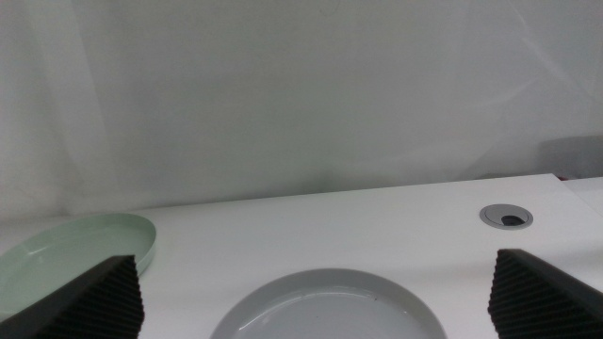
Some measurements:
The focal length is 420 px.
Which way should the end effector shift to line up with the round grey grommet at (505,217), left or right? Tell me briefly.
Going by the photo, right.
